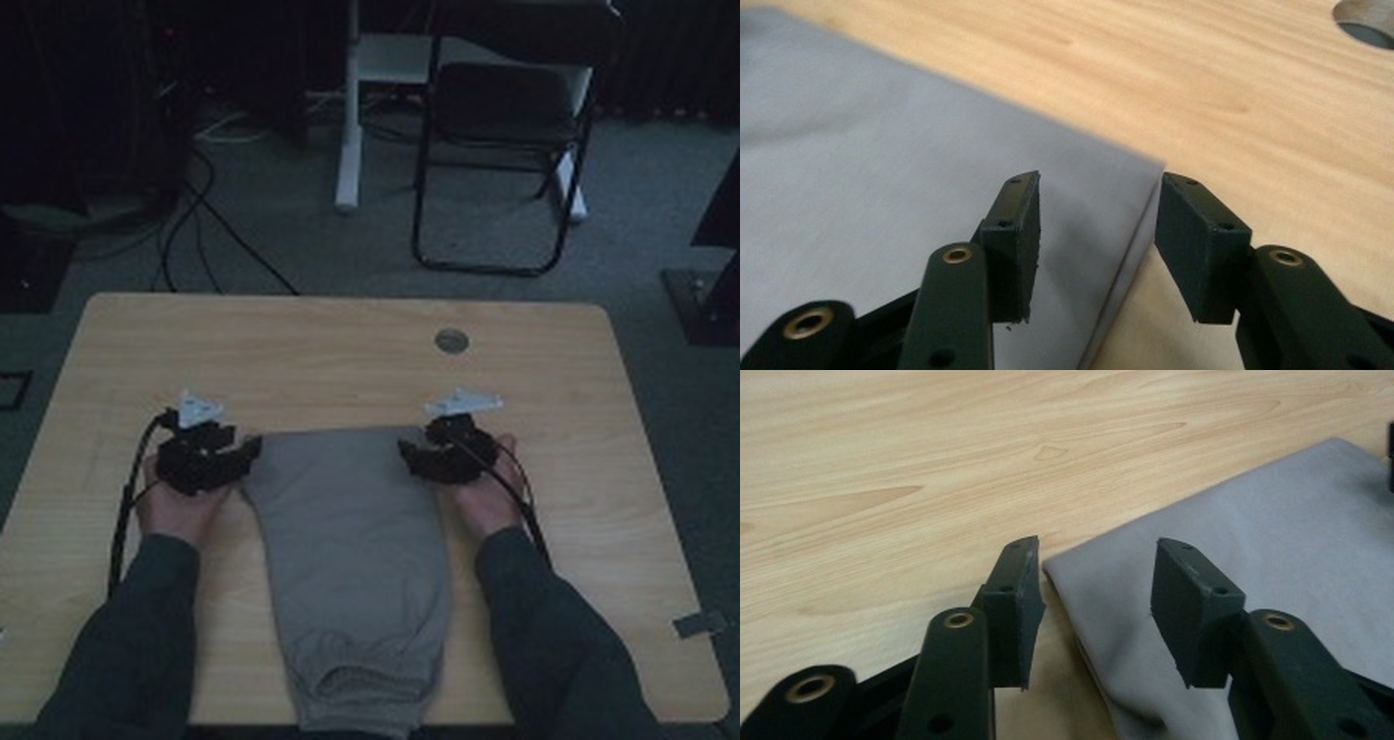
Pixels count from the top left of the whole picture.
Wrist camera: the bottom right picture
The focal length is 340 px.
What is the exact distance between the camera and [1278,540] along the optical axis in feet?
0.59

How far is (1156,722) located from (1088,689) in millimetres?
27

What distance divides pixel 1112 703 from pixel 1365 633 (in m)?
0.13

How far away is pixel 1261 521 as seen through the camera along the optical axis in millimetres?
186

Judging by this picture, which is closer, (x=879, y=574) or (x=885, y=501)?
(x=879, y=574)

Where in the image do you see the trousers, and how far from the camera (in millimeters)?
(1281, 547), 177 millimeters

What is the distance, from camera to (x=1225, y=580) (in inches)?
3.09

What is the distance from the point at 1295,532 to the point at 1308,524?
13 millimetres

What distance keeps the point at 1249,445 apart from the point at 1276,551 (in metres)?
0.09

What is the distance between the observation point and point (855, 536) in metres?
0.15

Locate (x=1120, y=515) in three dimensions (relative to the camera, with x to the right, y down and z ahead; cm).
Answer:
(2.8, -2.1, 17.7)

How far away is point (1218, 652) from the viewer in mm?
75

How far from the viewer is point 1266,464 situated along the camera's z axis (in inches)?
8.48

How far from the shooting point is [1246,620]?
70 millimetres

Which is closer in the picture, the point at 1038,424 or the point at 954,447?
the point at 954,447

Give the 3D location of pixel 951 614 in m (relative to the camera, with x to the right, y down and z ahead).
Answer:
(-0.025, 0.013, 0.074)

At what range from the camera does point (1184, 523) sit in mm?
179

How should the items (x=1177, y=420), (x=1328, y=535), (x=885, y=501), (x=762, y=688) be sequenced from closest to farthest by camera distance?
(x=762, y=688)
(x=885, y=501)
(x=1328, y=535)
(x=1177, y=420)
